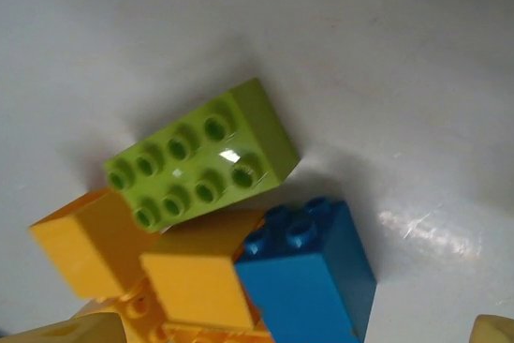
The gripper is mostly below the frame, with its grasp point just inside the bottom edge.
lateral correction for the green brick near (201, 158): left
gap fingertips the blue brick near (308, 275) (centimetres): 1.9
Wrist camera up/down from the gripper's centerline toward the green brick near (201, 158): up
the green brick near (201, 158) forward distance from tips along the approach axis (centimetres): 4.0
